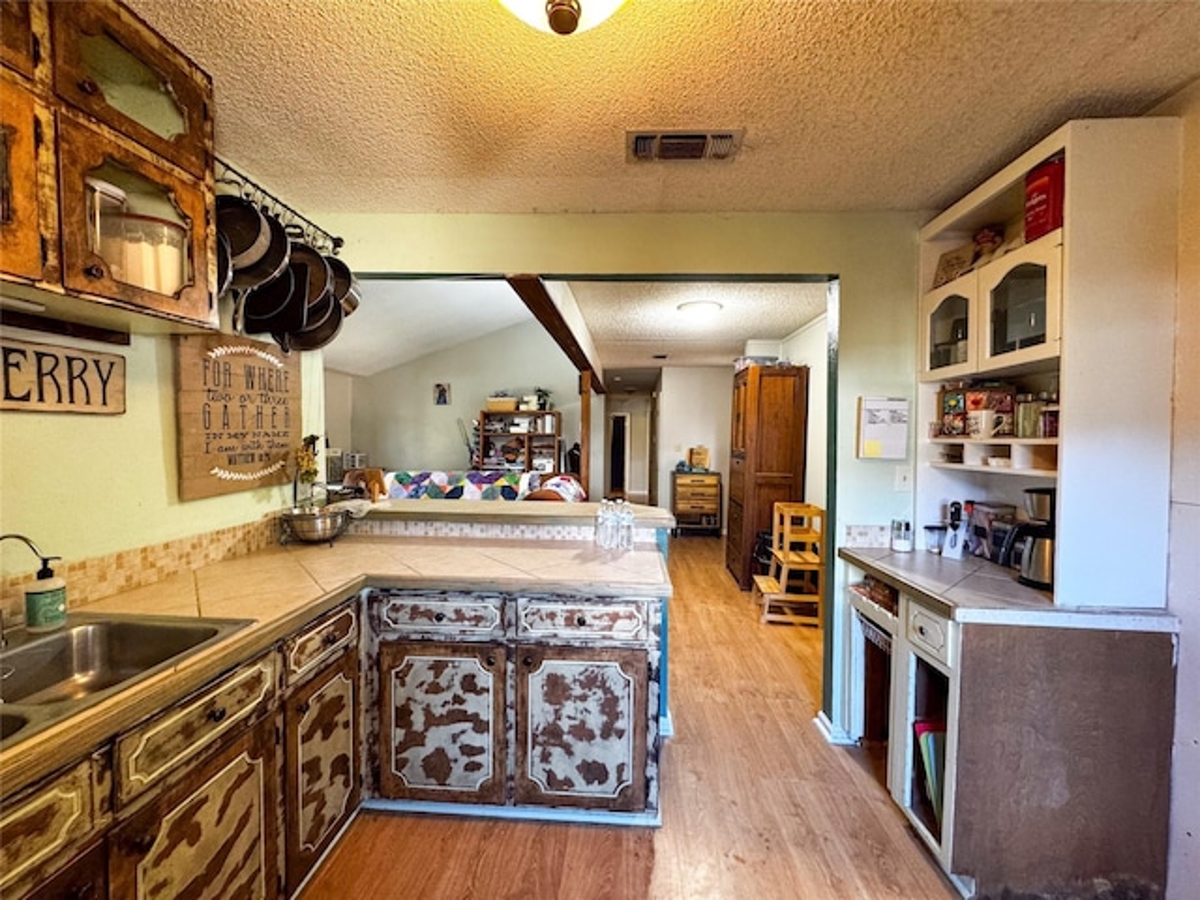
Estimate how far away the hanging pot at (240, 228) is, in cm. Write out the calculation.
Opposite edges: (220, 194), (250, 266)
Actual span ≈ 24.3 cm
Span in the image = sqrt((250 - 220)^2 + (266 - 194)^2) = 78 px
Focal length ≈ 490 px
Distance from the camera = focal length * actual span / span in the image = 490 * 24.3 / 78 = 152.7 cm
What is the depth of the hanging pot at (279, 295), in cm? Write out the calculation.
Opposite edges: (289, 264), (288, 334)
Actual span ≈ 25.1 cm
Span in the image = sqrt((289 - 288)^2 + (334 - 264)^2) = 70 px
Distance from the camera = focal length * actual span / span in the image = 490 * 25.1 / 70 = 175.7 cm
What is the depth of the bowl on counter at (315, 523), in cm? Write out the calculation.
Opposite edges: (278, 523), (350, 521)
Actual span ≈ 29.3 cm
Span in the image = sqrt((350 - 278)^2 + (523 - 521)^2) = 72 px
Distance from the camera = focal length * actual span / span in the image = 490 * 29.3 / 72 = 199.4 cm
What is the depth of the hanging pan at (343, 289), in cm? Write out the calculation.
Opposite edges: (327, 256), (355, 312)
Actual span ≈ 25.0 cm
Span in the image = sqrt((355 - 327)^2 + (312 - 256)^2) = 63 px
Distance from the camera = focal length * actual span / span in the image = 490 * 25.0 / 63 = 194.4 cm
